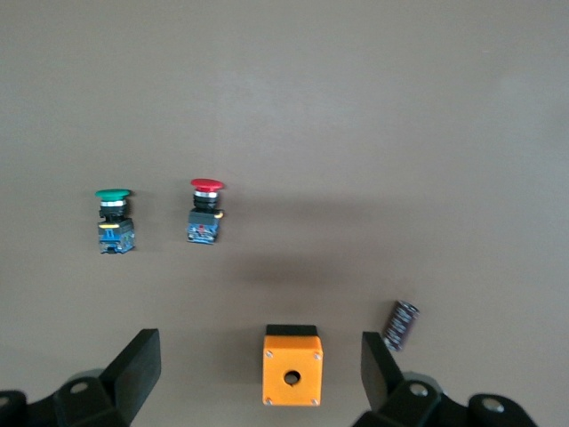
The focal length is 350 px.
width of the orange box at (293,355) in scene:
7.3cm
